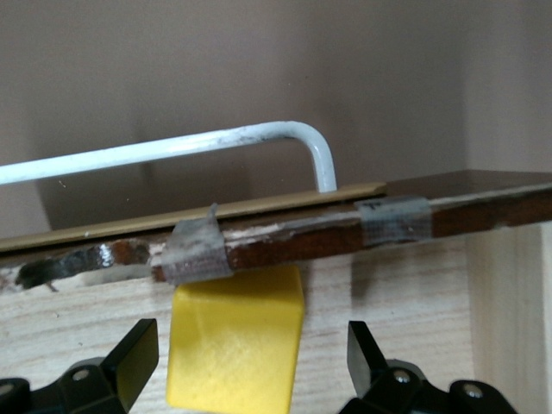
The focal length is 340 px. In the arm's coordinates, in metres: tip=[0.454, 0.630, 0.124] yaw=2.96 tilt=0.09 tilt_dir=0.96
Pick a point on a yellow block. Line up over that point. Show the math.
Yellow block: pixel (236, 325)
Spot straight below the gripper: (256, 329)
Gap right in the picture ≈ -0.005 m
Gap up in the picture ≈ 0.019 m
Picture right, in the arm's axes = (cos(yaw), sin(yaw)) = (cos(2.96), sin(2.96)) = (-0.984, 0.181)
Picture up, in the arm's axes = (-sin(yaw), cos(yaw)) = (-0.181, -0.984)
Move = gap right × picture right + gap up × picture up = -0.005 × (-0.984, 0.181) + 0.019 × (-0.181, -0.984) = (0.001, -0.020) m
Target = tip + move = (0.454, 0.630) + (0.001, -0.020) = (0.455, 0.610) m
Distance to move = √(0.001² + (-0.020)²) = 0.02002 m
Lined up before the move (within 0.02 m)? 0.02002 ≥ 0.02, so no
